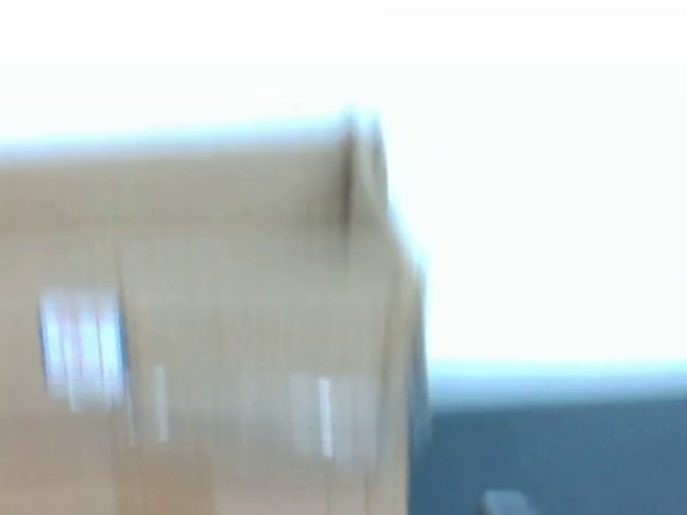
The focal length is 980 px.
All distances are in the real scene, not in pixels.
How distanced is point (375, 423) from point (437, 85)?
9.87 inches

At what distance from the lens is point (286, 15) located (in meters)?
0.613

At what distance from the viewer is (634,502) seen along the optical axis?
23.98 inches

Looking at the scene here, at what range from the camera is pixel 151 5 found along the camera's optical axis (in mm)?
604

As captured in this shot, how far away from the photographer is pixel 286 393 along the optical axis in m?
0.474

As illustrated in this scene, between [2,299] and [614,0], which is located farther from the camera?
[614,0]

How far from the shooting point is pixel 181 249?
644 millimetres

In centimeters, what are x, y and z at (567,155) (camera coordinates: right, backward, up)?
(14.7, -66.9, 6.7)

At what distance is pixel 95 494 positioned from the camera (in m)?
0.505

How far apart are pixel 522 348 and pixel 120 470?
34.3 cm

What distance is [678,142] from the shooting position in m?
0.670

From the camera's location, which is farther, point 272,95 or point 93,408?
point 272,95

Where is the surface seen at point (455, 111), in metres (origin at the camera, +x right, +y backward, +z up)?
(0.072, -0.649, 0.094)

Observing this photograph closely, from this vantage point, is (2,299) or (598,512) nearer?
(2,299)

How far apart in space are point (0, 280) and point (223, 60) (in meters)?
0.239

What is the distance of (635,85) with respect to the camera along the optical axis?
0.650m

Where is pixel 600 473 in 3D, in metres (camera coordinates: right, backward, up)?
(0.161, -0.633, -0.137)

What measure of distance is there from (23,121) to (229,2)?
0.155 meters

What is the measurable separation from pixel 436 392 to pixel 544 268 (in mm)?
116

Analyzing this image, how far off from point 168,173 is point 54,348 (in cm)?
19.3

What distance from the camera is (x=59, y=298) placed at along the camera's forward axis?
1.462 ft
